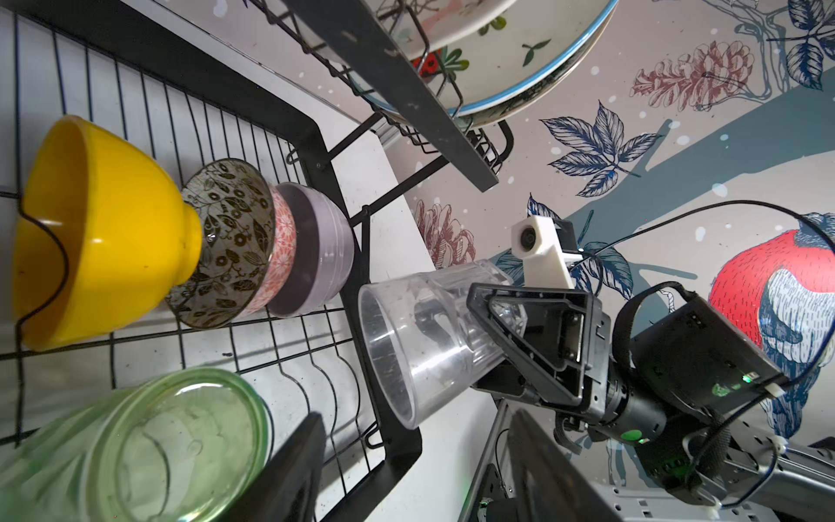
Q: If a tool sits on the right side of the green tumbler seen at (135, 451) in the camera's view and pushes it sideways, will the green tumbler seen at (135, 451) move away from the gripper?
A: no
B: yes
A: B
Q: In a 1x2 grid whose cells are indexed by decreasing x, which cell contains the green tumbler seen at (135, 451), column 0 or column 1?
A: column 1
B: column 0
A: A
